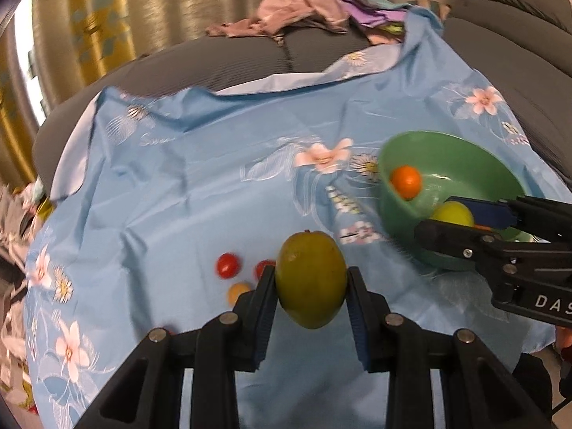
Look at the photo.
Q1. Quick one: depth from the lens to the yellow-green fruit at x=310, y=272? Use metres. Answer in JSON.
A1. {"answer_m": 0.10}

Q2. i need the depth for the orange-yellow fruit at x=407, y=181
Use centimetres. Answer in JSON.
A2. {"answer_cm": 30}

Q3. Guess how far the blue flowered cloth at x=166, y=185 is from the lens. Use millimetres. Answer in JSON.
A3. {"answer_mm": 311}

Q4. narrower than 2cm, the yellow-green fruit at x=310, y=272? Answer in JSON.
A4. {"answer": false}

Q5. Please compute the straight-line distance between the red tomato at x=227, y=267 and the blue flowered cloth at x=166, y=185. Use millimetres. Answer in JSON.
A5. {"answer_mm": 178}

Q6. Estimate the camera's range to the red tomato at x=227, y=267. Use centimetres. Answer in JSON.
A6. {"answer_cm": 24}

